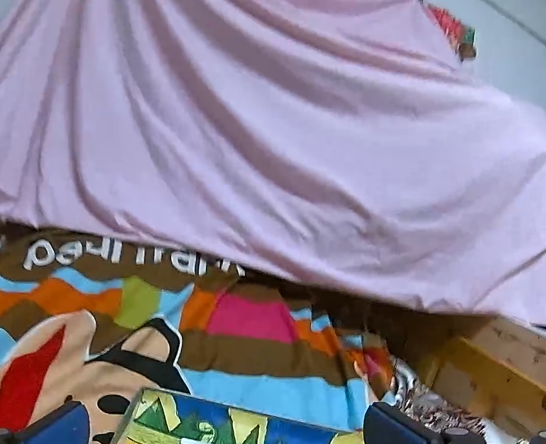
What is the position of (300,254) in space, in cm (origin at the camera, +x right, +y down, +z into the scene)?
(4.9, 5.6, 76.0)

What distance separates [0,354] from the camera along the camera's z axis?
412 mm

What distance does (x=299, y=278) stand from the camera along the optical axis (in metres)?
0.76

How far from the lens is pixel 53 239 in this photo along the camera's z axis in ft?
2.25

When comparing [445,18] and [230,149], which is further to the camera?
[445,18]

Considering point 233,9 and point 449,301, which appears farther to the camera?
point 233,9

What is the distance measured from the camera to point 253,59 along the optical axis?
0.84 meters

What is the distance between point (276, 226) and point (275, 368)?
0.26 meters

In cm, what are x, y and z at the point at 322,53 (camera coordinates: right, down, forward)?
(10.5, -34.7, 83.4)

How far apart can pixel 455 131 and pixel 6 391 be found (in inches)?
33.38

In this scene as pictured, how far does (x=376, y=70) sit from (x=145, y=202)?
0.52 meters

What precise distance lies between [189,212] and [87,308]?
281mm

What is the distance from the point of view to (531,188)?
0.77 meters

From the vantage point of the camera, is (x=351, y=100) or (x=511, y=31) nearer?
(x=351, y=100)

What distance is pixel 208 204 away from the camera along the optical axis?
78.2cm

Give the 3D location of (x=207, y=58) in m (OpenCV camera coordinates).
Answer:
(-0.126, -0.342, 0.843)

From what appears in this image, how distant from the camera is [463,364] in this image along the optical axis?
740mm

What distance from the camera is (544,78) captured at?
4.395 feet

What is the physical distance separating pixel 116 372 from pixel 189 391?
10.5cm

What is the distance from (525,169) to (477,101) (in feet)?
0.54

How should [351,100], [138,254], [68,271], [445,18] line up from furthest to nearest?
[445,18] > [351,100] > [138,254] > [68,271]

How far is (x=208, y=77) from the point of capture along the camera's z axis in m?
0.83

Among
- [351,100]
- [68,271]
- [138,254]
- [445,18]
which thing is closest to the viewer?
[68,271]
